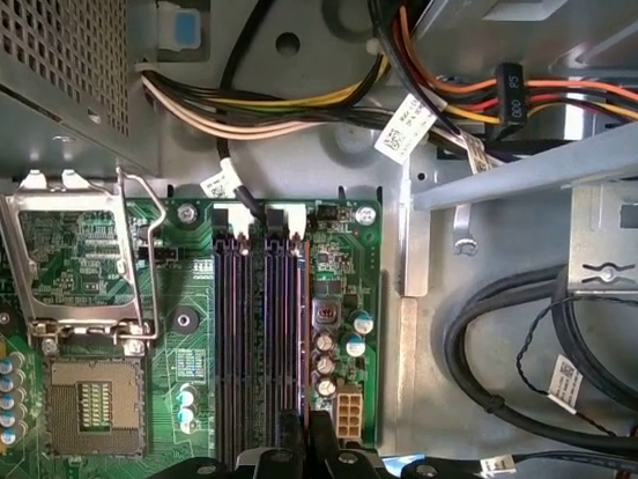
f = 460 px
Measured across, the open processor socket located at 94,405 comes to 3.9 centimeters.
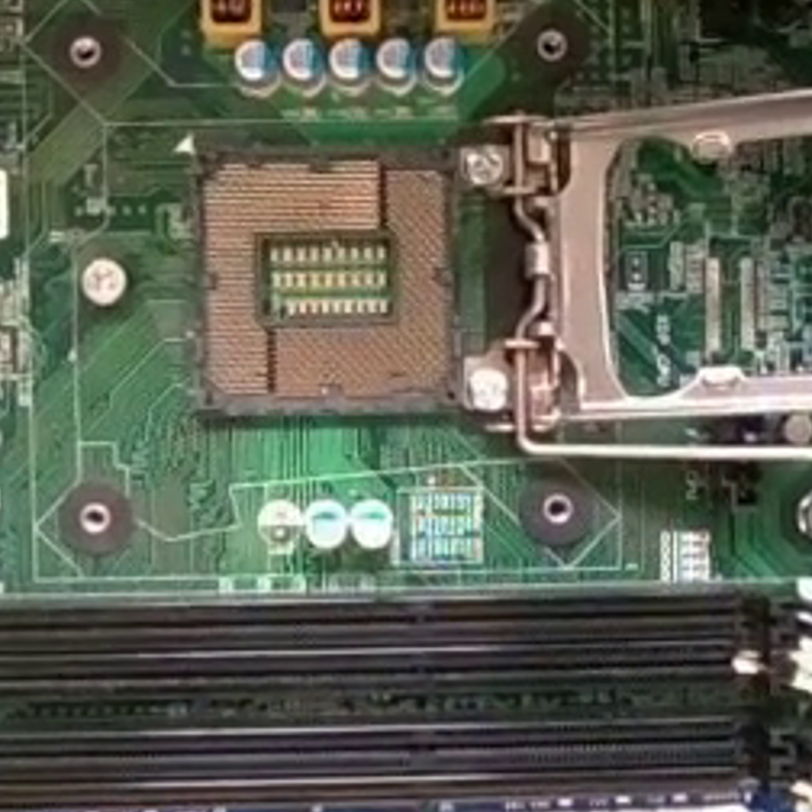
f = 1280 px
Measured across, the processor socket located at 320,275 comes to 3.9 centimeters.
